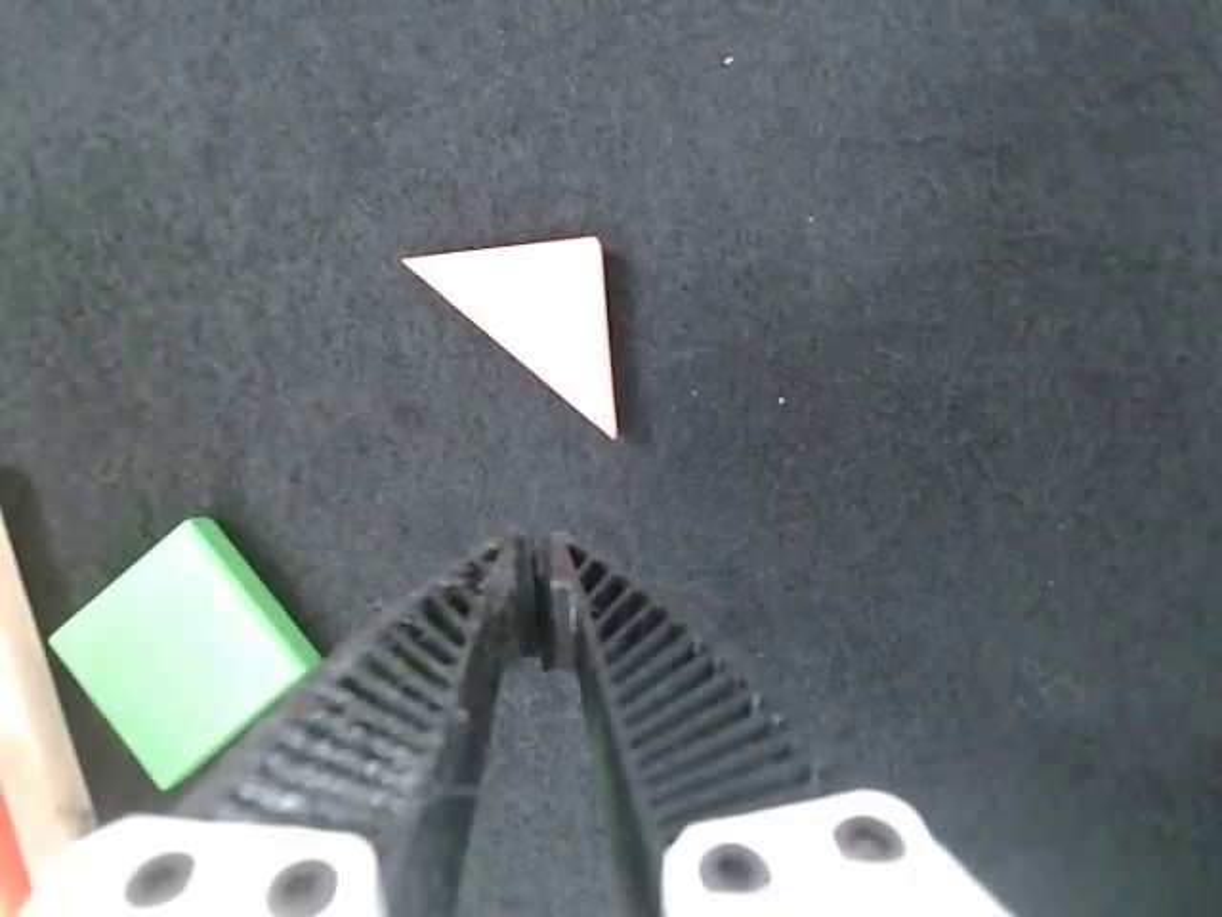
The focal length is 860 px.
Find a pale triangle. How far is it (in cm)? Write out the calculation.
Pixel: (537, 325)
Endpoints: (507, 350), (600, 241)
Span in pixels = sqrt((600 - 507)^2 + (350 - 241)^2) = 143 px
Actual span ≈ 2.7 cm
Depth = focal length * actual span / span in pixels = 860 * 2.7 / 143 = 16.2 cm
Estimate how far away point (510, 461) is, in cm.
16.3
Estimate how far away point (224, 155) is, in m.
0.168
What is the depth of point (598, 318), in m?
0.161
